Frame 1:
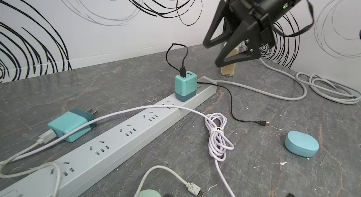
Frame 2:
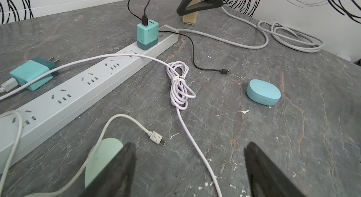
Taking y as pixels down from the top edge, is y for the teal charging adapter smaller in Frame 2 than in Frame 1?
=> yes
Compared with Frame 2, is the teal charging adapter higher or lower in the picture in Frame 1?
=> lower
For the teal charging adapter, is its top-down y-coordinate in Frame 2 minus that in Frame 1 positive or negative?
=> negative
